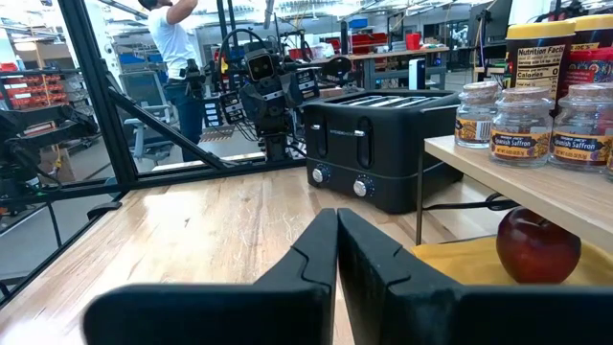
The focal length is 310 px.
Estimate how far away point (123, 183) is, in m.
0.717
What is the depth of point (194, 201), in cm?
58.8
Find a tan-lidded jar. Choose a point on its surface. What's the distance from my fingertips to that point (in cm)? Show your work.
Where the fingertips would meet: at (335, 224), depth: about 10.9 cm
Tan-lidded jar: at (522, 123), depth: about 23.9 cm
Forward = object depth - fingertip depth = 23.9 - 10.9 = 13.0 cm
Right of the fingertips: about 15.9 cm
Down from the fingertips: about -5.6 cm
Straight-line distance = sqrt(forward^2 + right^2 + down^2) = sqrt(13.0^2 + 15.9^2 + (-5.6)^2) = 21.3 cm
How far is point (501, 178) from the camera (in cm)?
22.8
